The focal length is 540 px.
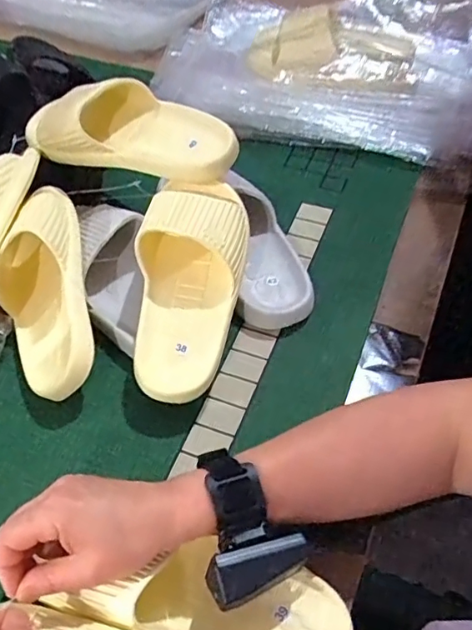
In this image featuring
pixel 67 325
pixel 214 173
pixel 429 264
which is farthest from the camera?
pixel 429 264

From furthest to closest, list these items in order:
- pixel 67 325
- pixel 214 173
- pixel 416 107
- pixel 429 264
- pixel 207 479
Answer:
pixel 416 107 > pixel 429 264 > pixel 214 173 > pixel 67 325 > pixel 207 479

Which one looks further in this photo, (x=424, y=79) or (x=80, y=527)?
(x=424, y=79)

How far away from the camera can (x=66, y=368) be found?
488mm

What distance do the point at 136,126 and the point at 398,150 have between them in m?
0.348

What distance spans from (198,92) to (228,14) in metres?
0.253

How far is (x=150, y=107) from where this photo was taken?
637 millimetres

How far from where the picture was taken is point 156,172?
58.4 cm

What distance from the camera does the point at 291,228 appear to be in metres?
0.670

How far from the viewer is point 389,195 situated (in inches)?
28.55

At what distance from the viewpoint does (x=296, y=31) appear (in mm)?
793

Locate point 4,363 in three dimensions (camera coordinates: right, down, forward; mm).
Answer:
(-235, 50, 536)

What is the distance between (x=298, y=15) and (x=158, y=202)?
19.18 inches

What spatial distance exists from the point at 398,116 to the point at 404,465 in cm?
52.4

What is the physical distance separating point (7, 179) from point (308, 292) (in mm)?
335

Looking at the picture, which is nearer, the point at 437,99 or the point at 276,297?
the point at 276,297

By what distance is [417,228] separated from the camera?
0.694 m

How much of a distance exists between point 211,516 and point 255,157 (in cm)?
53.8

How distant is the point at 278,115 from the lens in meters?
0.765

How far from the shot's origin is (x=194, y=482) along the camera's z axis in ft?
1.207

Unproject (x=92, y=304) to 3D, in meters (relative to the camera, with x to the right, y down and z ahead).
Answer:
(-0.149, -0.010, 0.559)

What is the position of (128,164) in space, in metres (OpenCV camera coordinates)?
(-0.115, -0.160, 0.589)

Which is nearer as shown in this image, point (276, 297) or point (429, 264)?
point (276, 297)
